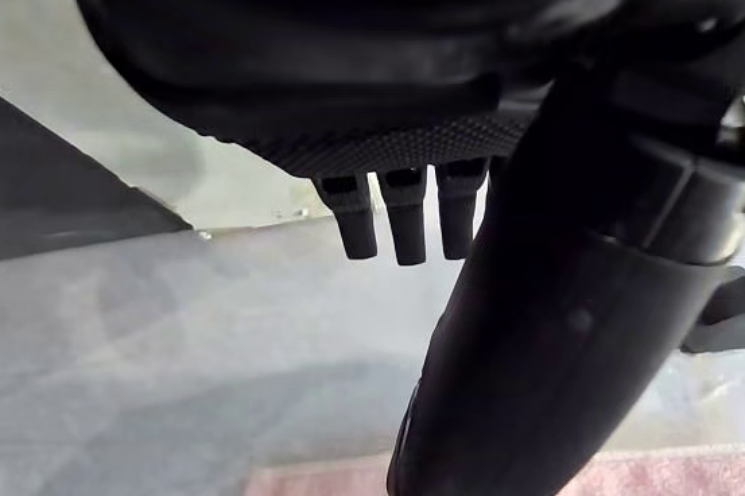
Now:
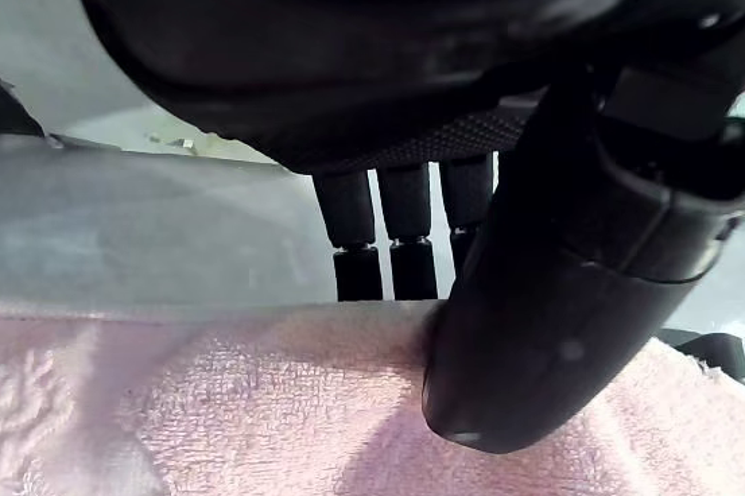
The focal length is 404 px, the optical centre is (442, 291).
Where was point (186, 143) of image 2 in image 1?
[295, 209]
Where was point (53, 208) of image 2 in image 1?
[222, 284]
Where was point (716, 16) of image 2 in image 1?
on the gripper
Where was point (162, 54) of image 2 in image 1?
on the gripper
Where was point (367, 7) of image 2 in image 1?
on the gripper
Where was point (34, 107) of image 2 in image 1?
[175, 210]
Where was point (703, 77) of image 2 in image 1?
on the gripper
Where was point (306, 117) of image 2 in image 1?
on the gripper
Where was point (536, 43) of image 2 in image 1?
on the gripper
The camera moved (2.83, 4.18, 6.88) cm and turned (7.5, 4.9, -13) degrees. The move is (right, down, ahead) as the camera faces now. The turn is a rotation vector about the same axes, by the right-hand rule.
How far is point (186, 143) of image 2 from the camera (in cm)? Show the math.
Same point in image 1: (295, 209)
Lens distortion: small
With the camera's turn undone = (295, 209) rotated by (-7.5, -4.9, 13) degrees = (276, 226)
Shift in x = 276 - 186 = 90 px
Pixels from centre = 276 - 442 = -166 px
Depth = (focal length × move right - pixels from centre × move ahead) / shift = (404 × 2.83 - (-166) × 6.88) / 90 = (1143.32 - (-1142.08)) / 90 = 2285.4 / 90 = 25.4 cm
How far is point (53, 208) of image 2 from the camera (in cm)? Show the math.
Same point in image 1: (222, 284)
Lens distortion: small
With the camera's turn undone = (222, 284) rotated by (-7.5, -4.9, 13) degrees = (177, 282)
Shift in x = 177 - 53 = 124 px
Pixels from centre = 177 - 442 = -265 px
Depth = (focal length × move right - pixels from centre × move ahead) / shift = (404 × 2.83 - (-265) × 6.88) / 124 = (1143.32 - (-1823.2)) / 124 = 2966.52 / 124 = 23.9 cm
